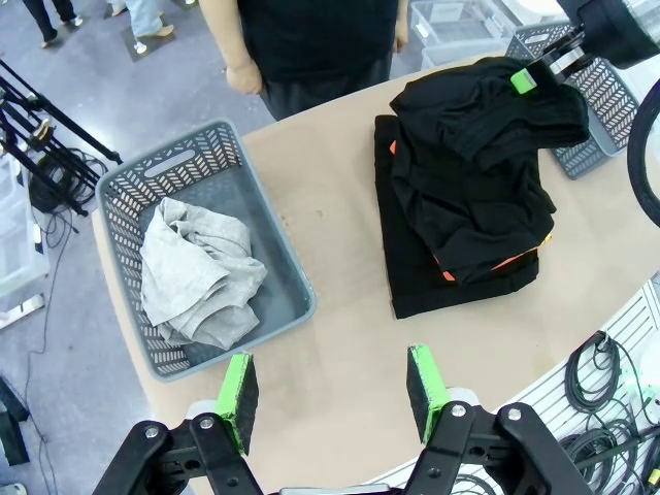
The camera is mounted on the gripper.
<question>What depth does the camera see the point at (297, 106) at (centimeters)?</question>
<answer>87.8 cm</answer>
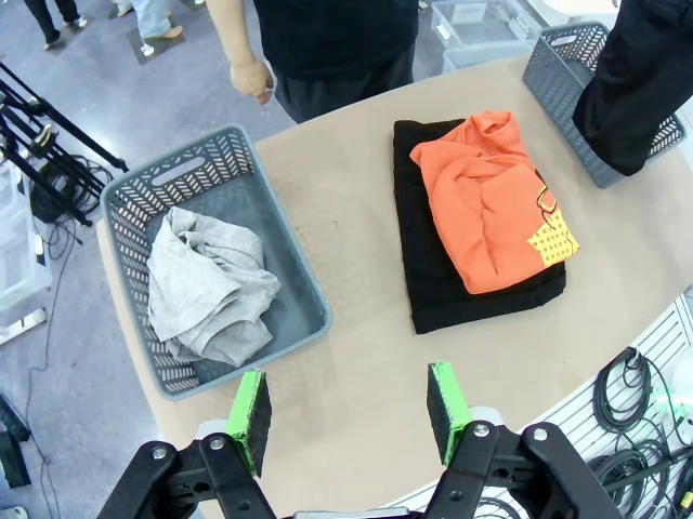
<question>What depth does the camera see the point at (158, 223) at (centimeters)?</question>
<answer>57.6 cm</answer>
